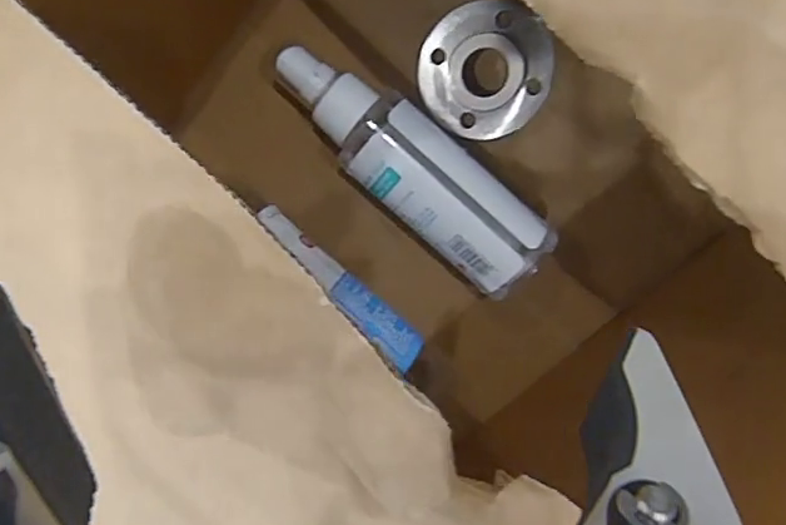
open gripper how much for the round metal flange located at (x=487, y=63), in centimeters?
5.7 centimeters
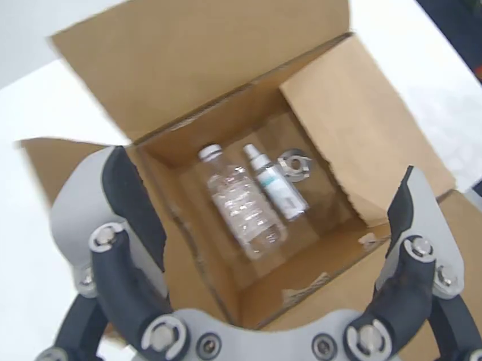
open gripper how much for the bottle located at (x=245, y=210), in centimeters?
6.7 centimeters
